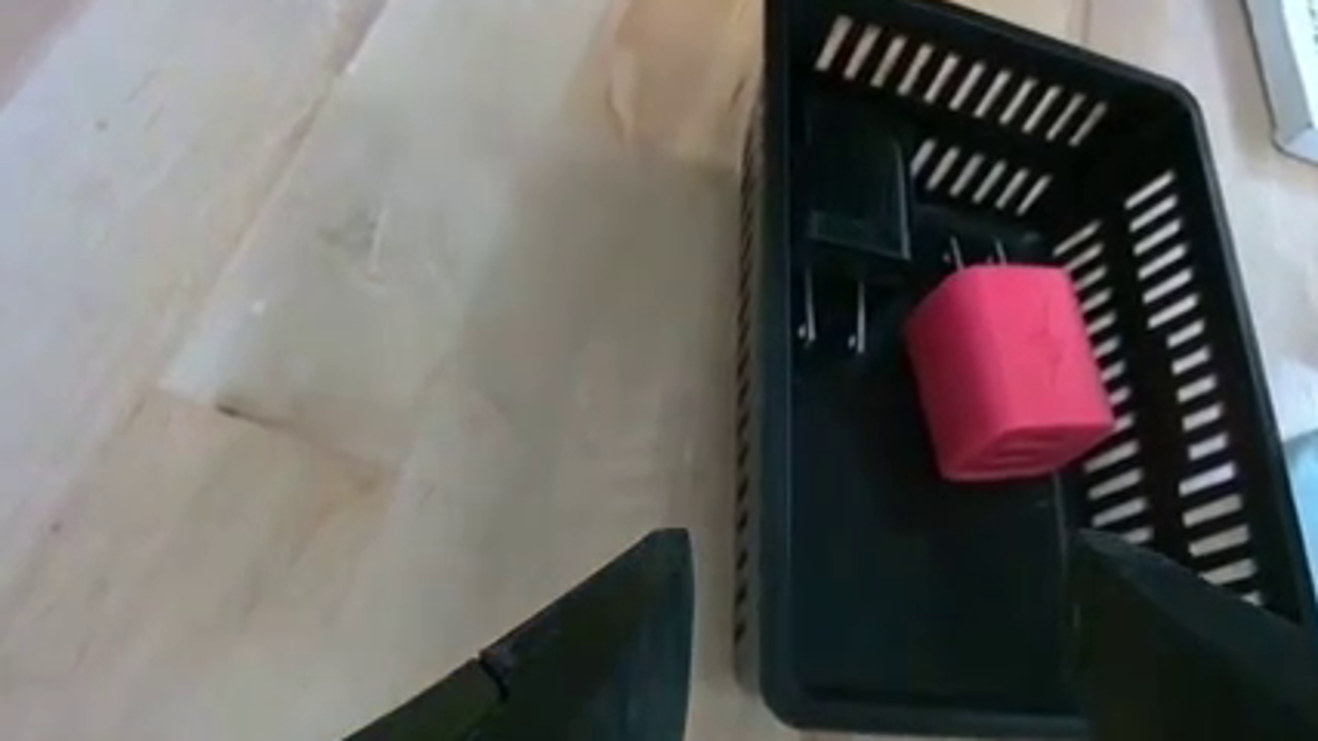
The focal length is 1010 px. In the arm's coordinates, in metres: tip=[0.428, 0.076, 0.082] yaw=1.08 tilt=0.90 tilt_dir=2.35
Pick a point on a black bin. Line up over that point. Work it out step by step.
Black bin: pixel (887, 588)
Spot straight below the gripper: (781, 673)
Offset right in the image ≈ 0.042 m
Offset up in the image ≈ 0.034 m
Image right, in the arm's axes = (cos(yaw), sin(yaw)) = (cos(1.08), sin(1.08)) = (0.471, 0.882)
Image up, in the arm's axes = (-sin(yaw), cos(yaw)) = (-0.882, 0.471)
Move = offset right * image right + offset up * image up = 0.042 * (0.471, 0.882) + 0.034 * (-0.882, 0.471) = (-0.010, 0.053) m
Goal = tip + move = (0.428, 0.076) + (-0.010, 0.053) = (0.418, 0.129) m
Distance to move = sqrt((-0.010)^2 + 0.053^2) = 0.054 m
Lined up before the move (within 0.02 m)? 0.054 >= 0.02, so no
